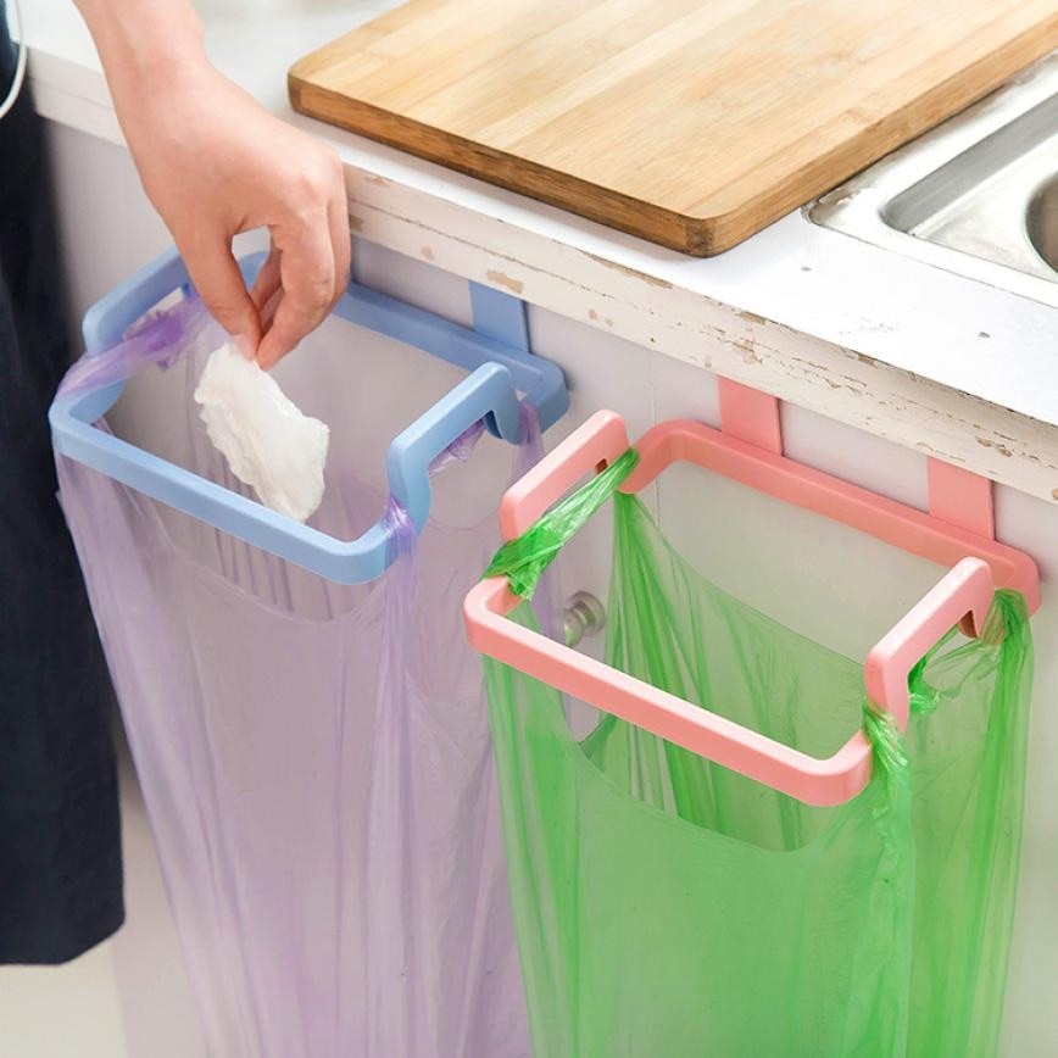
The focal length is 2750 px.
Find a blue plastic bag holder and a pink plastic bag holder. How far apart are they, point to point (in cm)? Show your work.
Blue plastic bag holder: at (404, 452), depth ≈ 112.6 cm
Pink plastic bag holder: at (790, 488), depth ≈ 111.3 cm
Difference across the image ≈ 15.8 cm
Depth difference = 112.6 − 111.3 = 1.3 cm
Total distance = √(difference across the image² + depth difference²) = √(15.8² + 1.3²) = 15.9 cm
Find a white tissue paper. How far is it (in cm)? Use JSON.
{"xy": [262, 433], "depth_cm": 118.1}
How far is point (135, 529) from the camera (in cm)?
128.1
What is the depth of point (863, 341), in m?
1.055
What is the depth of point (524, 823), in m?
1.169
